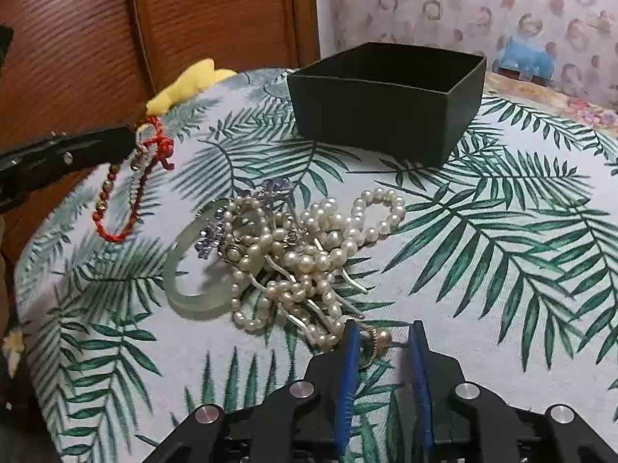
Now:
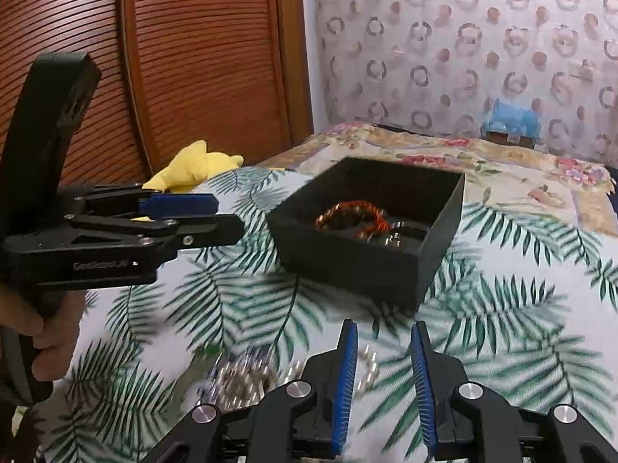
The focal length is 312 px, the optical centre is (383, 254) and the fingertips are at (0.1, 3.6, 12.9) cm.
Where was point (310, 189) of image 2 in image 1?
[332, 62]
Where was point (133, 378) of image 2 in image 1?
[130, 249]
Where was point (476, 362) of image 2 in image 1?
[506, 213]
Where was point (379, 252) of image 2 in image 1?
[407, 95]
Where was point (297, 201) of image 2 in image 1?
[319, 69]
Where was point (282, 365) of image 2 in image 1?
[297, 211]
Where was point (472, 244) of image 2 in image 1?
[493, 124]
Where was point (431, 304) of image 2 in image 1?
[456, 163]
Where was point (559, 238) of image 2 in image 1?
[578, 133]
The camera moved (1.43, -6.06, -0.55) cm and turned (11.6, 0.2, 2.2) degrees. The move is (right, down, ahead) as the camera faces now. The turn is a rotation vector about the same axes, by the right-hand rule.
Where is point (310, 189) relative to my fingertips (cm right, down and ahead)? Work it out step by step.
Same point in image 1: (332, 62)
Lens distortion: too large to triangulate
Depth by eye ≈ 27.5 cm
Right of the camera ≈ -6.7 cm
Down from the camera ≈ -5.9 cm
Offset = (right, down, depth) − fingertips = (-6.7, -5.9, 27.5) − (0.1, 3.6, 12.9) = (-6.8, -9.5, 14.6) cm
Between the fingers? no
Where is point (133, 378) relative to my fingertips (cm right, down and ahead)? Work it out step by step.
Same point in image 1: (130, 249)
Lens distortion: too large to triangulate
Depth by eye ≈ 17.1 cm
Right of the camera ≈ -19.8 cm
Down from the camera ≈ 9.8 cm
Offset = (right, down, depth) − fingertips = (-19.8, 9.8, 17.1) − (0.1, 3.6, 12.9) = (-19.9, 6.2, 4.2) cm
Between the fingers? no
